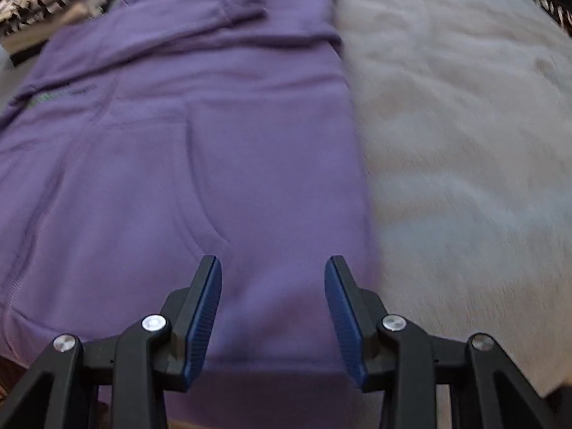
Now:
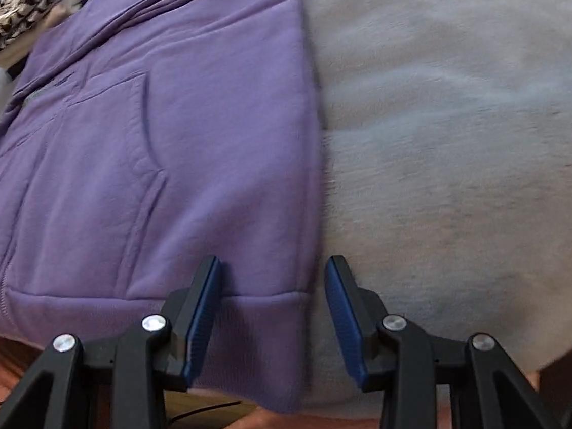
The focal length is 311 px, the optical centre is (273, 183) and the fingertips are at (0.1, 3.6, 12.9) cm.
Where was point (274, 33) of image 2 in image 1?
[327, 117]
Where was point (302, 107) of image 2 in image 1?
[360, 206]
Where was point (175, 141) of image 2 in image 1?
[230, 209]
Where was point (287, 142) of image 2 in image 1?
[348, 238]
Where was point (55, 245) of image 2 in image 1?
[88, 288]
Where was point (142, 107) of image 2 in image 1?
[188, 161]
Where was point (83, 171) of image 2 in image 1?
[117, 212]
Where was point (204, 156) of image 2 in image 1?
[263, 233]
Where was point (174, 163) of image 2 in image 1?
[231, 235]
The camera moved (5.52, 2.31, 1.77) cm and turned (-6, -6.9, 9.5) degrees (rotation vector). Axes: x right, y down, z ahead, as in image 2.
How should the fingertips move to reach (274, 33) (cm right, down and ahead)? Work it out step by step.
In image 1: (327, 117)
Lens distortion: large, but it mostly cancels out here
Corrected for the turn = (327, 117) rotated by (6, 6.9, -9.5) degrees = (353, 68)
Parallax in x = 353 - 274 = 79 px
Pixels from centre = 353 - 273 = 80 px
Depth = (focal length * move right - pixels from centre * move ahead) / parallax = (311 * 5.52 - 80 * 1.77) / 79 = (1716.72 - 141.6) / 79 = 1575.12 / 79 = 19.9 cm
Right of the camera: about 0.1 cm
Down from the camera: about -10.5 cm
Offset = (right, down, depth) - fingertips = (0.1, -10.5, 19.9) - (0.1, 3.6, 12.9) = (0.0, -14.1, 7.0) cm
Between the fingers? no
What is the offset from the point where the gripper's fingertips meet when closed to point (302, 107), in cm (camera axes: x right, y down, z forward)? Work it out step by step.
In image 1: (360, 206)
Lens distortion: small
Corrected for the turn = (360, 206) rotated by (6, 6.9, -9.5) degrees = (402, 155)
Parallax in x = 402 - 302 = 100 px
Pixels from centre = 402 - 273 = 129 px
Depth = (focal length * move right - pixels from centre * move ahead) / parallax = (311 * 5.52 - 129 * 1.77) / 100 = (1716.72 - 228.33) / 100 = 1488.39 / 100 = 14.9 cm
Right of the camera: about 1.5 cm
Down from the camera: about -3.8 cm
Offset = (right, down, depth) - fingertips = (1.5, -3.8, 14.9) - (0.1, 3.6, 12.9) = (1.4, -7.4, 2.0) cm
Between the fingers? no
